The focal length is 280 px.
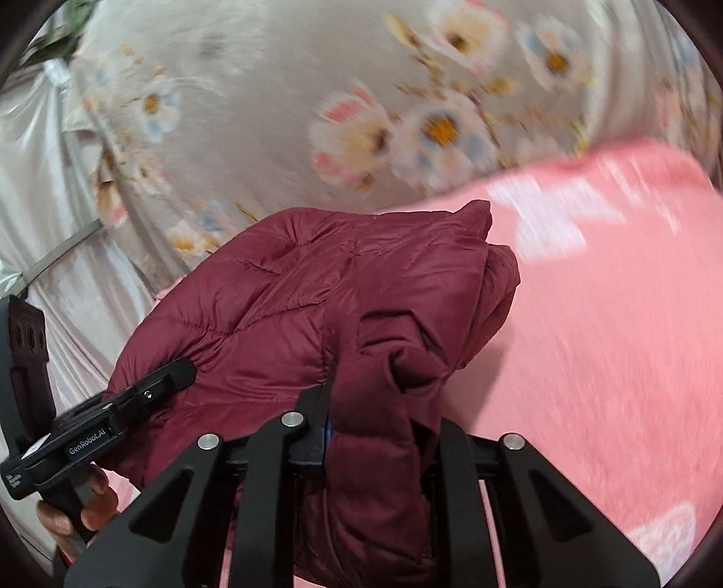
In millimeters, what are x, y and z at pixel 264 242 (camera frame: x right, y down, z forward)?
(-72, -38, 196)

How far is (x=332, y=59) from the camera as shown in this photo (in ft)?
1.152

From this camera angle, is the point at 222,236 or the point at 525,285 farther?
the point at 222,236

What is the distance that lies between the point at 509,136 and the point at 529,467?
57.9 centimetres

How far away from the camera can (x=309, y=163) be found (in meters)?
0.503

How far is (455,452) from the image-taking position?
0.060 m

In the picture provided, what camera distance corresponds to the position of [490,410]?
196 millimetres

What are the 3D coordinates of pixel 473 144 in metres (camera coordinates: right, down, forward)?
(0.221, -0.292, 0.461)

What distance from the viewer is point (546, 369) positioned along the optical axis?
196 millimetres

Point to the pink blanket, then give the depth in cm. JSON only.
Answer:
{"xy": [587, 317], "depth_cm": 20.7}

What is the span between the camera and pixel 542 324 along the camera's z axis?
0.233 meters

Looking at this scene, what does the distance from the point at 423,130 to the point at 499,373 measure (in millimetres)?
441

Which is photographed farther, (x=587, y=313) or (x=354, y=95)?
(x=354, y=95)

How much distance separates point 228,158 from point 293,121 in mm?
173

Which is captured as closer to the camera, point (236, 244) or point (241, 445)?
point (241, 445)

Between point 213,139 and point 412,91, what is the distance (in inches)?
16.35

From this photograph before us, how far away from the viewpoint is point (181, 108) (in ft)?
1.342

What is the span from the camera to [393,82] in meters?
0.382
